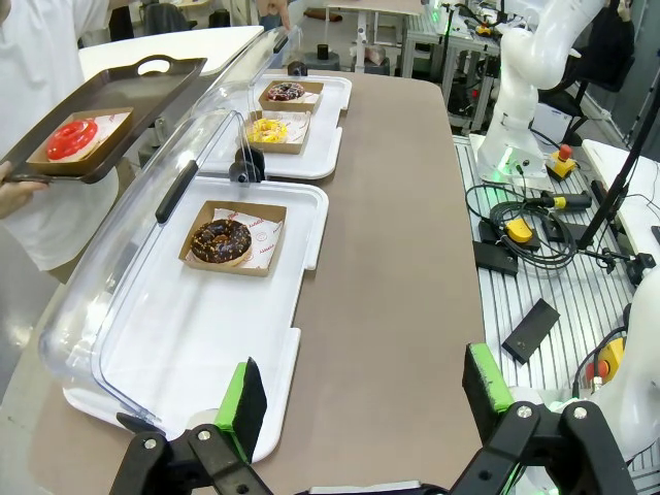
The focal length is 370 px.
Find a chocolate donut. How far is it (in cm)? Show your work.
Location: (221, 241)
Opposite edges: (192, 240), (251, 242)
Size in the image = sqrt((251 - 192)**2 + (242 - 240)**2) = 59 px
Actual size ~ 9.1 cm
Depth = focal length * actual size / size in the image = 370 * 9.1 / 59 = 57.1 cm
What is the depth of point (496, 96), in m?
2.241
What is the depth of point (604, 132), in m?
2.722
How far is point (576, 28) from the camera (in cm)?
59.6
